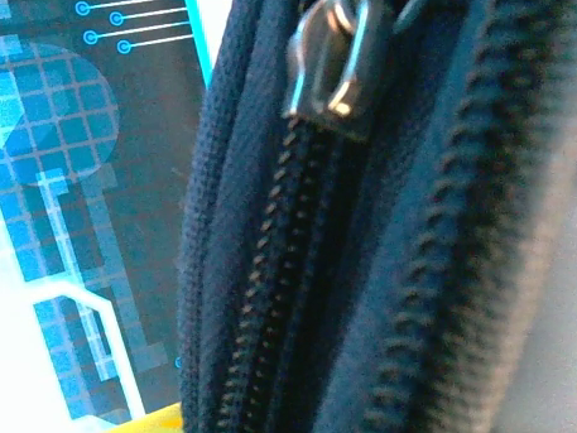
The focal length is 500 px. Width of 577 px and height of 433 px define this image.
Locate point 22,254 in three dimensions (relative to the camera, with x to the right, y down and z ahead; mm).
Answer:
(-345, 49, 620)

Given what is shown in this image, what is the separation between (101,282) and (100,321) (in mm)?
55

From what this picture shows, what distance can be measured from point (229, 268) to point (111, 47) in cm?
67.4

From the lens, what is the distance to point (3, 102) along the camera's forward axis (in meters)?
0.604

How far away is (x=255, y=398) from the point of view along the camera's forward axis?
6.1 cm

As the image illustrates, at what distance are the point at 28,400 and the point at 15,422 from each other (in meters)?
0.032

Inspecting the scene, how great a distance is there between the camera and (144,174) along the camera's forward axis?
67.9 cm

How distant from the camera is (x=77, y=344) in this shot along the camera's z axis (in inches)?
25.74

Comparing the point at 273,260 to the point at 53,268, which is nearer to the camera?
the point at 273,260

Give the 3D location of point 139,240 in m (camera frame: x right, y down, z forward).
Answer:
(-0.208, 0.034, 0.681)

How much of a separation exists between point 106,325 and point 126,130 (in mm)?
269

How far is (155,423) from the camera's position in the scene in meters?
0.076

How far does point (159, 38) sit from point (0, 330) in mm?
442

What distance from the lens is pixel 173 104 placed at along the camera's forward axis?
69.0cm

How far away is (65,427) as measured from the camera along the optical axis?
65.2cm

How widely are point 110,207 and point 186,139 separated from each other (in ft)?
0.466

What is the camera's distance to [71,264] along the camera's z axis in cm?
64.6

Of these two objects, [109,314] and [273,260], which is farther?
[109,314]

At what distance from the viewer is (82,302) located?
65.4cm

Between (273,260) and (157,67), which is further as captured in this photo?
(157,67)

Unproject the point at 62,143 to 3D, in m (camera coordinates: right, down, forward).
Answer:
(-0.296, -0.096, 0.634)
